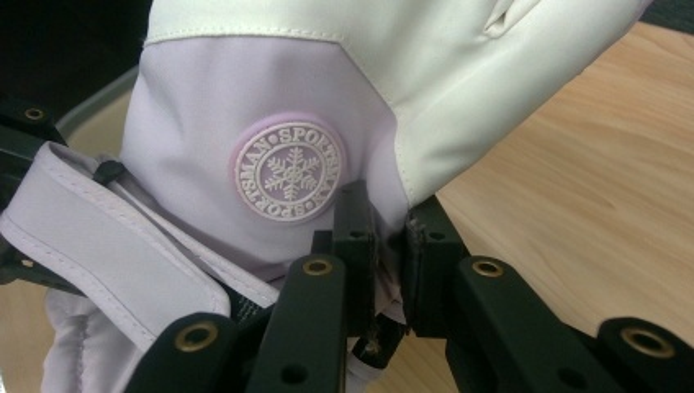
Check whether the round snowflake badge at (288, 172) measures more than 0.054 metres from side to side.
No

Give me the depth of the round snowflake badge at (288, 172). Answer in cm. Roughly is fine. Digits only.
8

